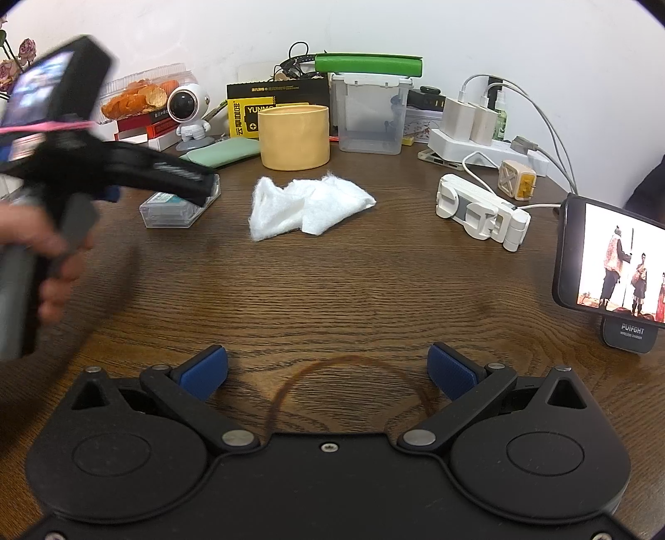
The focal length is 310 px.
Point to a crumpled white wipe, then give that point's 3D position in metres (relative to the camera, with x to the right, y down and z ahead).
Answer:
(305, 206), at (-0.018, -0.056, 0.247)

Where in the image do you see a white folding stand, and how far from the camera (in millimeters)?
(482, 212), 232 millimeters

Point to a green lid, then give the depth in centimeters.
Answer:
(369, 65), 35.6 centimeters

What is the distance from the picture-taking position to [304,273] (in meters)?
0.213

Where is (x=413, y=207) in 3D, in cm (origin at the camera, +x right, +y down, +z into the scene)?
(8.5, -6.6, 29.4)

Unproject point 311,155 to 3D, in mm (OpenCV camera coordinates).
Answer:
(-21, -150, 370)

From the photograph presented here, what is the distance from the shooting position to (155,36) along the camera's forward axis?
46.0 cm

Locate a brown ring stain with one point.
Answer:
[285, 391]

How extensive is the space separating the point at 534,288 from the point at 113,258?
354 mm

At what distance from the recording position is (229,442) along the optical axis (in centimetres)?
5.2

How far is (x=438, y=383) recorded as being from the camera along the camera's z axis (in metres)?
0.124

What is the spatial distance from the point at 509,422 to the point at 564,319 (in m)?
0.173

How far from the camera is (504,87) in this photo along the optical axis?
0.460 metres

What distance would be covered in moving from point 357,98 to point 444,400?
1.296ft

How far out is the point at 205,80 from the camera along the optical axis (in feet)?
1.760

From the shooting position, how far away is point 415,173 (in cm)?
37.0

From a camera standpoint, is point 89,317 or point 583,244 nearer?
point 583,244

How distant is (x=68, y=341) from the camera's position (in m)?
0.155

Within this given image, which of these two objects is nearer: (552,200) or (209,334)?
(209,334)

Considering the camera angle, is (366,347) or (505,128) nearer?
(366,347)

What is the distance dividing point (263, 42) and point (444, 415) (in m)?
0.671
